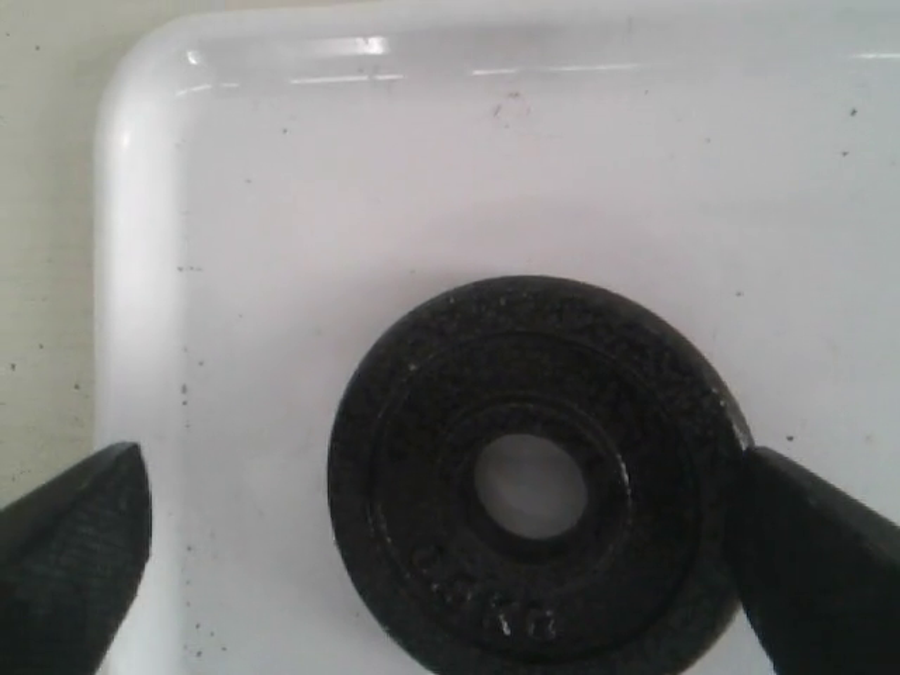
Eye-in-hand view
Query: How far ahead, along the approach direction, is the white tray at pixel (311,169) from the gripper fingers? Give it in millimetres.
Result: 67
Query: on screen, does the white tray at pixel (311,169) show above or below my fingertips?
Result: above
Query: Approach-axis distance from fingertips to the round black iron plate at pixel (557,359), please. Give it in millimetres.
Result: 25
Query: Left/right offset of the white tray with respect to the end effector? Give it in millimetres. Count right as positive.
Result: -31
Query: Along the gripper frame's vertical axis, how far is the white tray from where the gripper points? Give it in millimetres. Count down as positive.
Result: -44
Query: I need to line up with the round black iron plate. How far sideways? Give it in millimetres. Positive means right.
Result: 23
